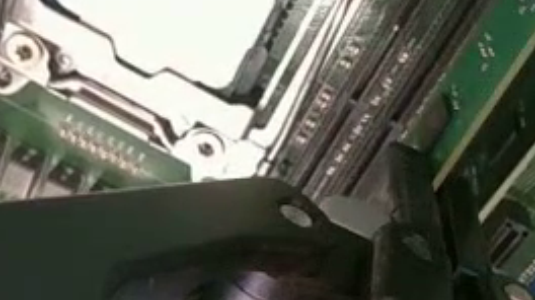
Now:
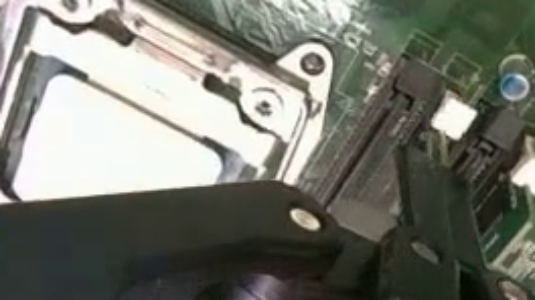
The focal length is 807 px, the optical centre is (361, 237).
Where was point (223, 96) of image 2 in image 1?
out of view
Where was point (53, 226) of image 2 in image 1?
on the gripper
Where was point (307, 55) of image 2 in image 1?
out of view
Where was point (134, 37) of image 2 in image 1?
out of view
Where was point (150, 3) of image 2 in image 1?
out of view
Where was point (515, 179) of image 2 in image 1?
out of view
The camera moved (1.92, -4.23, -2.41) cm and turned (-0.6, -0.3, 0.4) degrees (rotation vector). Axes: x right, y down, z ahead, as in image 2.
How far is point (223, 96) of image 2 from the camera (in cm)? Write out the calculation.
Match in image 1: out of view, so can't triangulate
Depth by eye: about 17.9 cm
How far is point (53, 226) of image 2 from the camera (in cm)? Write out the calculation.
Match in image 1: it moves with the camera, so can't triangulate
Depth by eye: about 9.1 cm
